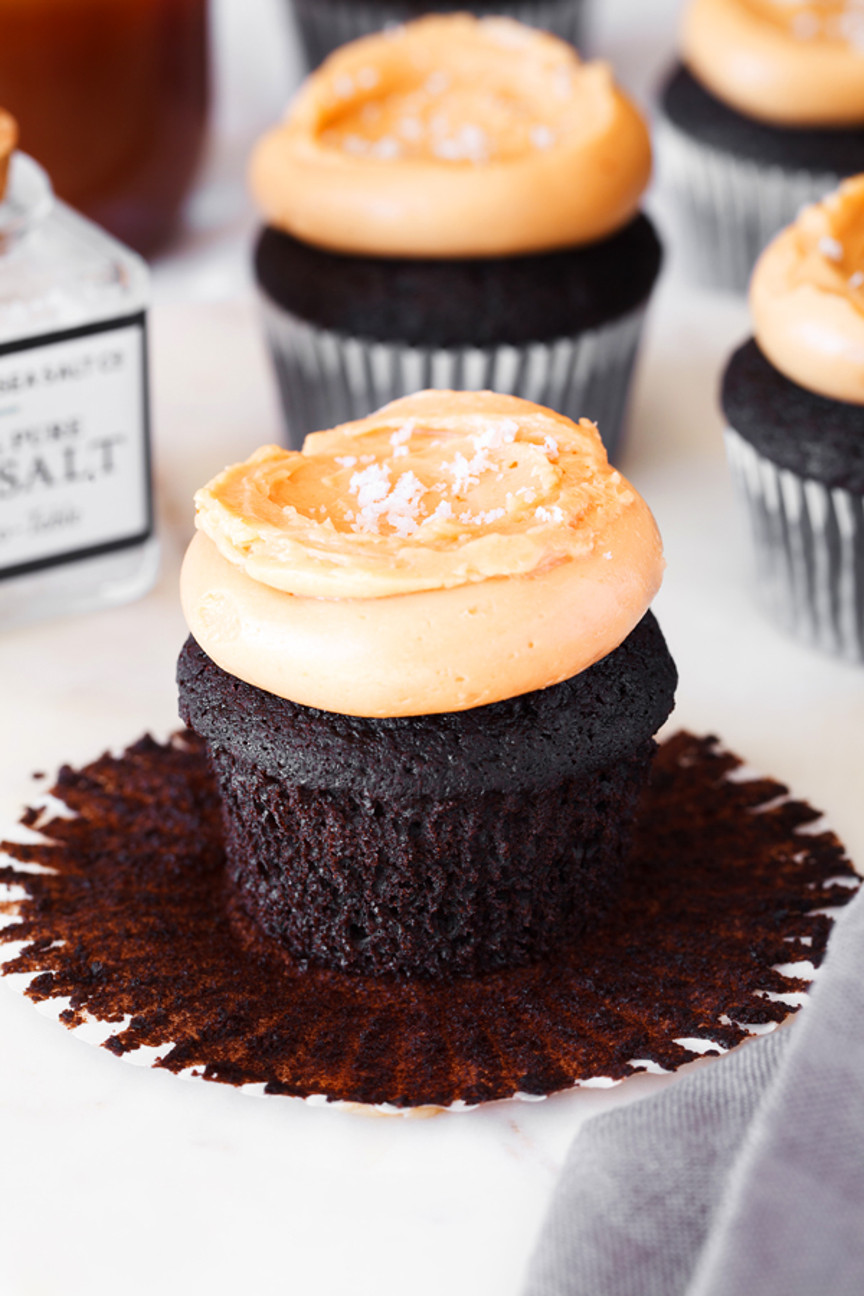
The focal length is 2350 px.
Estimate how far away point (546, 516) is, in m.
0.321
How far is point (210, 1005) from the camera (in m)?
0.325
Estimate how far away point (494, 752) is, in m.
0.317
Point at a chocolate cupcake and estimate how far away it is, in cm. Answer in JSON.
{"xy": [425, 681], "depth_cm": 31.1}
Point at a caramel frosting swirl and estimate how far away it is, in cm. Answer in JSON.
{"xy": [419, 556], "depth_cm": 31.4}
